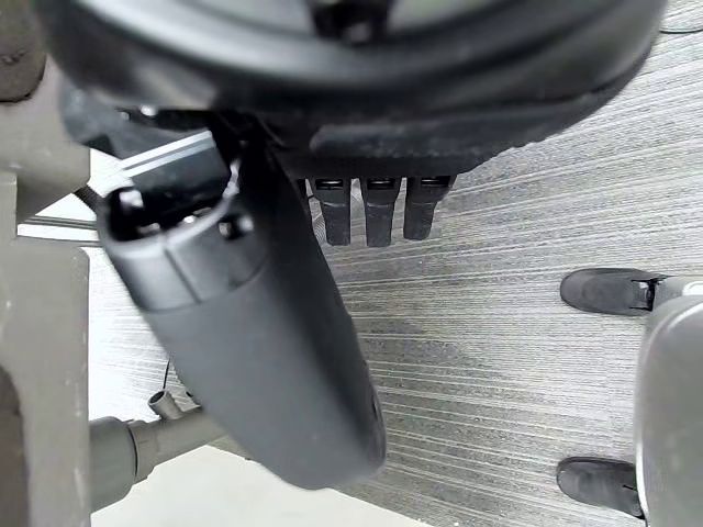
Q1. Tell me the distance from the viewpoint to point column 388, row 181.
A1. about 12.5 centimetres

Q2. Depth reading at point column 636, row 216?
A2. about 47.3 centimetres

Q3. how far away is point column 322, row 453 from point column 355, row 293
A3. about 64.8 centimetres

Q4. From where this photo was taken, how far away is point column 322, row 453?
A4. about 7.3 centimetres

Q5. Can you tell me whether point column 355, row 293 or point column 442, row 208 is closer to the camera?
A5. point column 442, row 208

